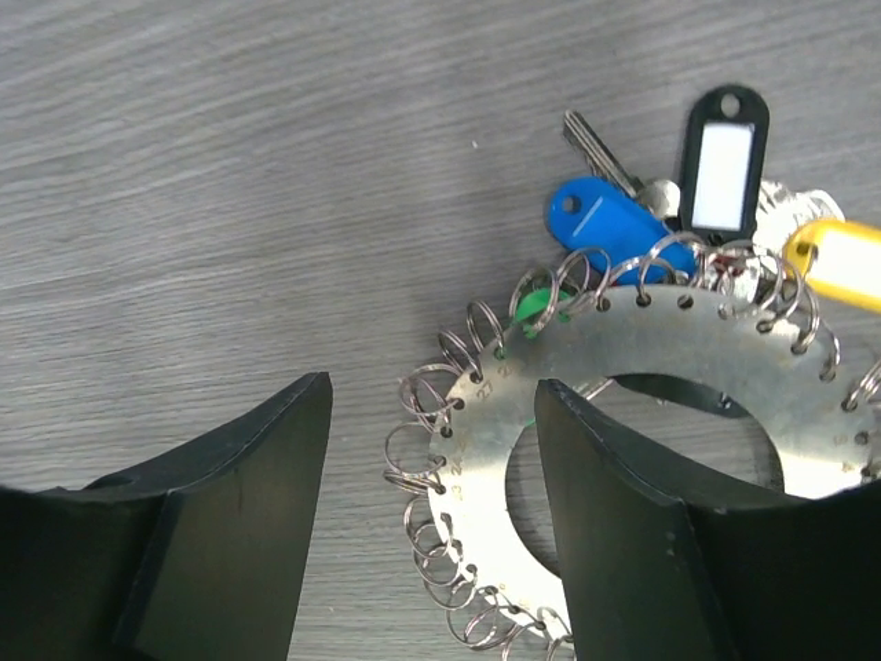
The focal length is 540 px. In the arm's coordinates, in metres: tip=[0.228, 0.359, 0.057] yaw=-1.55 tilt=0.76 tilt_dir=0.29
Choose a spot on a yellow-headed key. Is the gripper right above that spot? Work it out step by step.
Yellow-headed key: at (836, 255)
Going straight down, the gripper lands at: (457, 370)
Offset right in the image: about 0.110 m
Offset up in the image: about 0.040 m
Image right, in the arm's axes = (cos(yaw), sin(yaw)) = (cos(-1.55), sin(-1.55)) = (0.021, -1.000)
Image up, in the arm's axes = (-sin(yaw), cos(yaw)) = (1.000, 0.021)
Move = offset right * image right + offset up * image up = 0.110 * (0.021, -1.000) + 0.040 * (1.000, 0.021) = (0.042, -0.109) m
Target = tip + move = (0.228, 0.359) + (0.042, -0.109) = (0.270, 0.250) m
Length of the move = sqrt(0.042^2 + (-0.109)^2) = 0.117 m
Lined up (within 0.02 m)? 0.117 >= 0.02, so no
